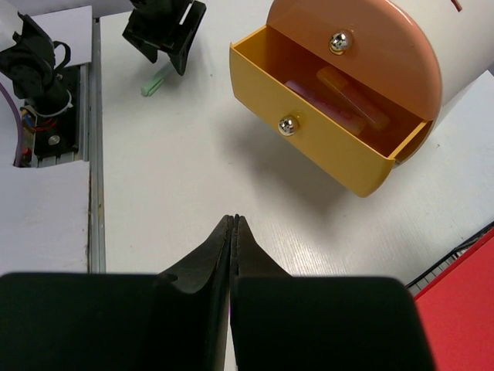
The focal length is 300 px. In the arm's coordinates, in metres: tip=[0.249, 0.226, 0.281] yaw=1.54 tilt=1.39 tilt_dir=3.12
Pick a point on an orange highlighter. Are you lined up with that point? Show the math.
Orange highlighter: at (329, 76)
Where the gripper would land if lowered vertically: (247, 304)
Gap right in the picture ≈ 0.110 m
Gap up in the picture ≈ 0.265 m
Picture right, in the arm's axes = (cos(yaw), sin(yaw)) = (cos(1.54), sin(1.54)) = (0.031, 1.000)
Picture up, in the arm's axes = (-sin(yaw), cos(yaw)) = (-1.000, 0.031)
Move = gap right × picture right + gap up × picture up = 0.110 × (0.031, 1.000) + 0.265 × (-1.000, 0.031) = (-0.262, 0.118) m
New position = tip + move = (0.249, 0.226) + (-0.262, 0.118) = (-0.013, 0.344) m
Distance to move = √((-0.262)² + 0.118²) = 0.287 m
Lined up (within 0.02 m)? 0.287 ≥ 0.02, so no
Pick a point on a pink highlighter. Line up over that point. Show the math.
Pink highlighter: at (345, 119)
Where the gripper would land if lowered vertically: (247, 304)
Gap right in the picture ≈ 0.123 m
Gap up in the picture ≈ 0.201 m
Picture right, in the arm's axes = (cos(yaw), sin(yaw)) = (cos(1.54), sin(1.54)) = (0.031, 1.000)
Picture up, in the arm's axes = (-sin(yaw), cos(yaw)) = (-1.000, 0.031)
Move = gap right × picture right + gap up × picture up = 0.123 × (0.031, 1.000) + 0.201 × (-1.000, 0.031) = (-0.197, 0.129) m
New position = tip + move = (0.249, 0.226) + (-0.197, 0.129) = (0.052, 0.355) m
Distance to move = √((-0.197)² + 0.129²) = 0.235 m
Lined up before moving (within 0.02 m)? 0.235 ≥ 0.02, so no
